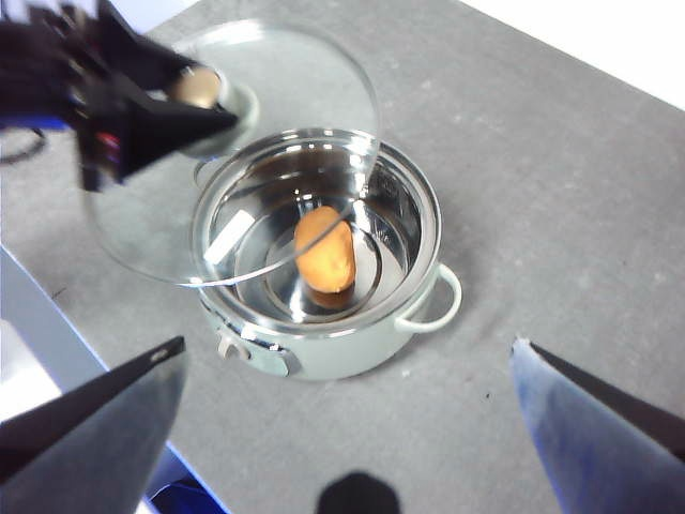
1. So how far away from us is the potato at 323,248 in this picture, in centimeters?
Estimated at 47.1 cm.
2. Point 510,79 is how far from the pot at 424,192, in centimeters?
Estimated: 37.9 cm.
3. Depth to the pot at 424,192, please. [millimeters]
It's 469 mm away.
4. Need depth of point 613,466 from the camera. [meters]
Approximately 0.091 m.
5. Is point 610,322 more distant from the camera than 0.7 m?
no
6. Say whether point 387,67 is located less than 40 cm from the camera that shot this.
no
